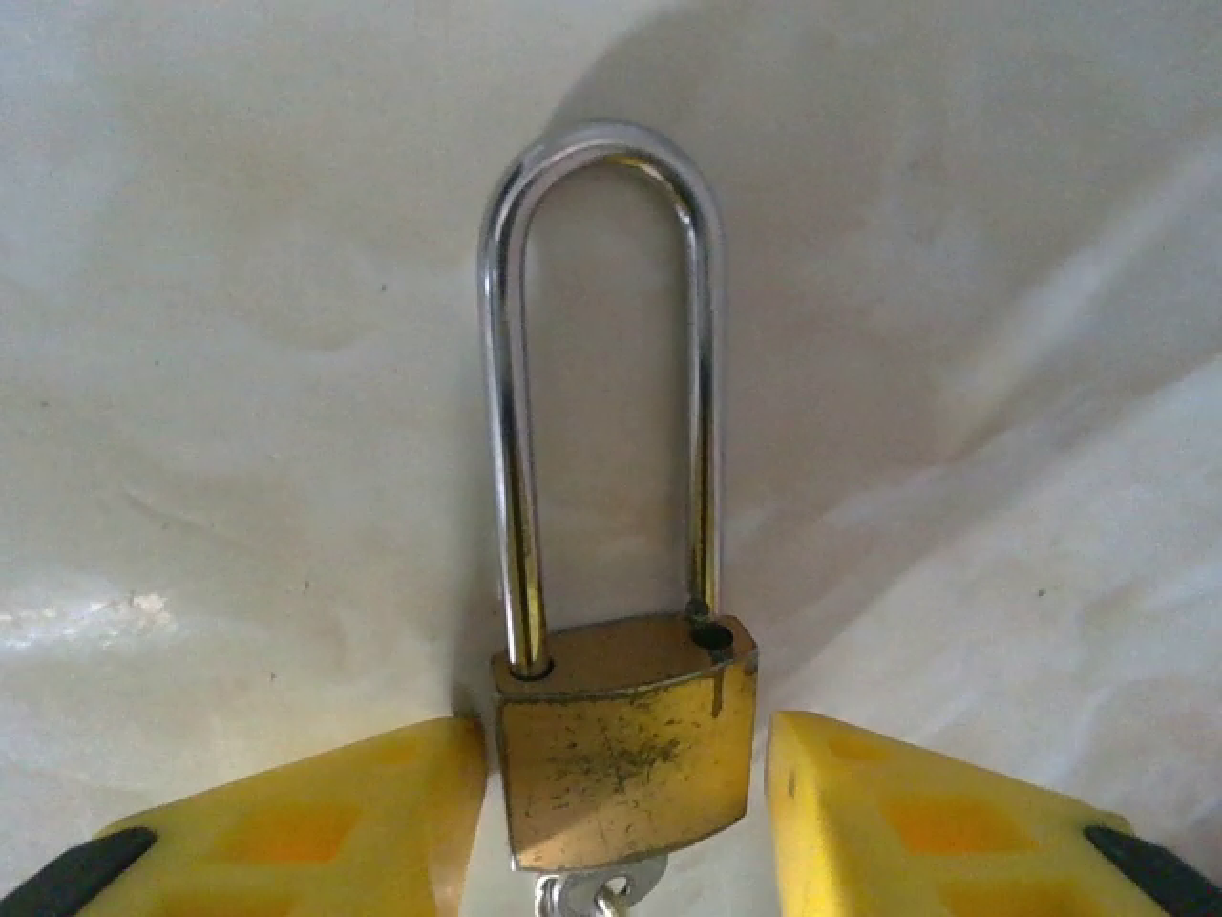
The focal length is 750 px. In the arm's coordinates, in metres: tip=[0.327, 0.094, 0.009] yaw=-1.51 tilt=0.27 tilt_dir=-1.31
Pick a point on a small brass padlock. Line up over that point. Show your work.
Small brass padlock: pixel (615, 726)
Spot straight below the gripper: (616, 750)
Gap right in the picture ≈ -0.002 m
Gap up in the picture ≈ 0.011 m
Picture right, in the arm's axes = (cos(yaw), sin(yaw)) = (cos(-1.51), sin(-1.51)) = (0.061, -0.998)
Picture up, in the arm's axes = (-sin(yaw), cos(yaw)) = (0.998, 0.061)
Move = gap right × picture right + gap up × picture up = -0.002 × (0.061, -0.998) + 0.011 × (0.998, 0.061) = (0.011, 0.003) m
New position = tip + move = (0.327, 0.094) + (0.011, 0.003) = (0.338, 0.097) m
Length of the move = √(0.011² + 0.003²) = 0.011 m
Lined up already (within 0.02 m)? 0.011 < 0.02, so yes
